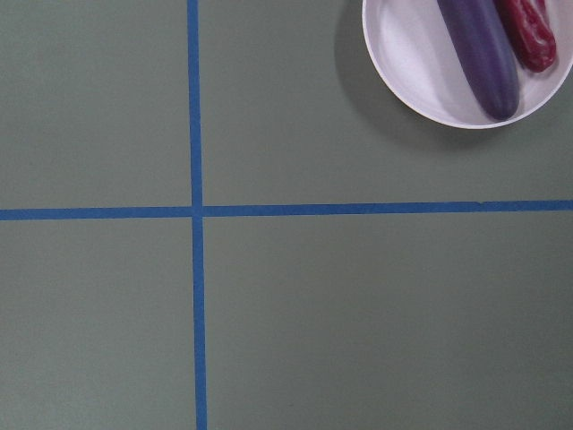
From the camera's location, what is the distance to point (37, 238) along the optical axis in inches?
15.22

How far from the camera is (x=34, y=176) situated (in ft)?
1.267

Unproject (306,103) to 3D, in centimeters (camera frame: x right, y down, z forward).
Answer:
(1.9, -10.7, 39.3)

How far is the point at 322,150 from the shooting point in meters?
0.393

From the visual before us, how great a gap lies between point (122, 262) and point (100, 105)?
5.85 inches

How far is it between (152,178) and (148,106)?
6.8cm

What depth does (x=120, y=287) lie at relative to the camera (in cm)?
38.9

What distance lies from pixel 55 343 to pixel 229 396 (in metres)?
0.171

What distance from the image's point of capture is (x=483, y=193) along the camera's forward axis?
39.8 cm

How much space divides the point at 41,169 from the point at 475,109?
1.339 ft

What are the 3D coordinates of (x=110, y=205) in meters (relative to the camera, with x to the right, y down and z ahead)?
(-0.164, -0.010, 0.388)

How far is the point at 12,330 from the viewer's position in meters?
0.386

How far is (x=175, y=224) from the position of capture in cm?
39.0

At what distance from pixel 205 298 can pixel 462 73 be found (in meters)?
0.321

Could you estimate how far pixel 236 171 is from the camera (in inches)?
15.41

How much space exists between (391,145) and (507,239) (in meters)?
0.143

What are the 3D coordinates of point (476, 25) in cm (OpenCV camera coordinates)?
(16.3, -16.4, 35.6)

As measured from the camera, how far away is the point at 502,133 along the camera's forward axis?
0.398m
